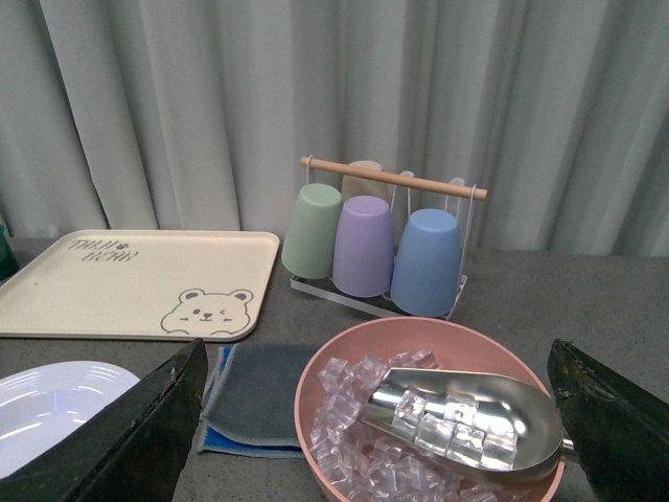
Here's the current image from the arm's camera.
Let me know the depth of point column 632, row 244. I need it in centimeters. I'd estimate 71.4 cm.
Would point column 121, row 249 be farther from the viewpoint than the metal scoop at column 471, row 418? Yes
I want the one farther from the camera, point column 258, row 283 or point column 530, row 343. I'd go with point column 258, row 283.
